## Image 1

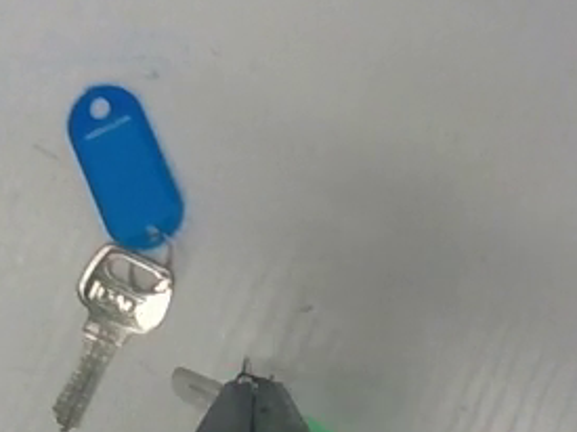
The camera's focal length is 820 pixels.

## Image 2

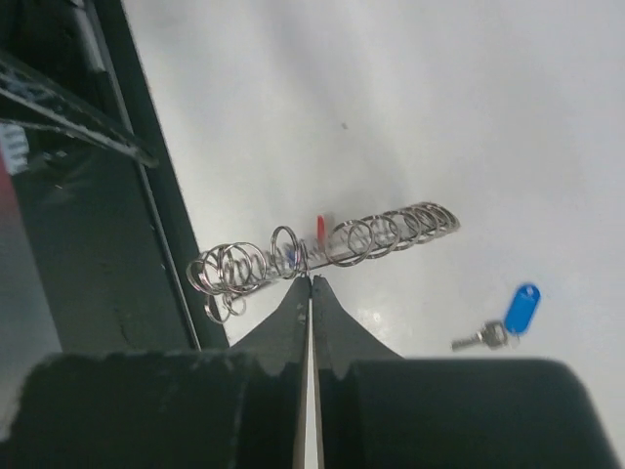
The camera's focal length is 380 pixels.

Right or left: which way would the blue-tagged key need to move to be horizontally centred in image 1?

right

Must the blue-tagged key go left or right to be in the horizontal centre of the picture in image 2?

left

